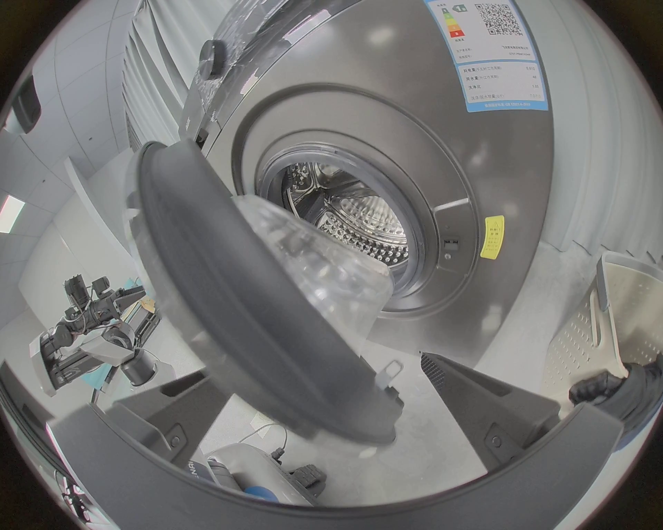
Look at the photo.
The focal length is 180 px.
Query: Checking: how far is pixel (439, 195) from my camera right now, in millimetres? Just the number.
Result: 154
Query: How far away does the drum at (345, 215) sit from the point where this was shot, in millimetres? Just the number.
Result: 607
